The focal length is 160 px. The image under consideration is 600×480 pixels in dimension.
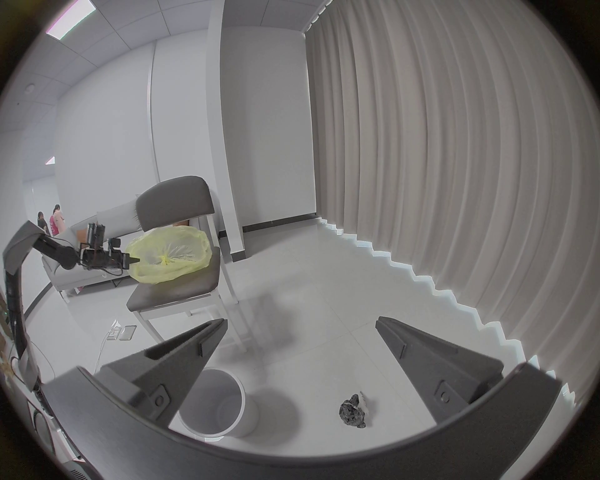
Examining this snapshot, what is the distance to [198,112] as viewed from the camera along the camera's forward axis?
1.375 metres

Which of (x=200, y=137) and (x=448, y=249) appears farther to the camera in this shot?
(x=200, y=137)

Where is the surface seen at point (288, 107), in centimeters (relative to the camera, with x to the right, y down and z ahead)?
(-14.4, -172.1, 174.0)

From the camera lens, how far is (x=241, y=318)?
2.860 ft

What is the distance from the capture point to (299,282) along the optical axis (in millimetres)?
1147

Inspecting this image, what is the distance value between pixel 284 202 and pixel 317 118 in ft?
3.969

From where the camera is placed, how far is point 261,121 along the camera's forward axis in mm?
1703

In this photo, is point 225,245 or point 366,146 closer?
point 366,146

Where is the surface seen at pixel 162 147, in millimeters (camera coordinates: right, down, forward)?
(-1613, -1094, 1387)

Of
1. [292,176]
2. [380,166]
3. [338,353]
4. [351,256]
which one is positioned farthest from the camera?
[292,176]

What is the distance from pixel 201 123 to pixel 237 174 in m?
0.768

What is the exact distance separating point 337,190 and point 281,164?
0.838 meters

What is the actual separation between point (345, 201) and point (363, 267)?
28.88 inches

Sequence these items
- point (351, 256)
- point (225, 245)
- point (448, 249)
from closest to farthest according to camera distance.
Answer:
point (448, 249), point (351, 256), point (225, 245)

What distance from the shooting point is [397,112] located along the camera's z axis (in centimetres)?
87.3

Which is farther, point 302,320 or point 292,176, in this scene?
point 292,176

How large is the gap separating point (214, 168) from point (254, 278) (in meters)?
0.935

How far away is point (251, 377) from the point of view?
0.557 m

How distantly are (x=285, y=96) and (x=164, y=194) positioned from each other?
6.578ft

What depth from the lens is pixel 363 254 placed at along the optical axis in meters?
1.426

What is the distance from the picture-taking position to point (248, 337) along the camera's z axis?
0.755 m

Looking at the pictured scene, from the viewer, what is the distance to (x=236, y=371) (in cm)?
58.3

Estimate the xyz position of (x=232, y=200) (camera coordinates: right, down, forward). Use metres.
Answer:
(-0.568, -0.335, 1.288)
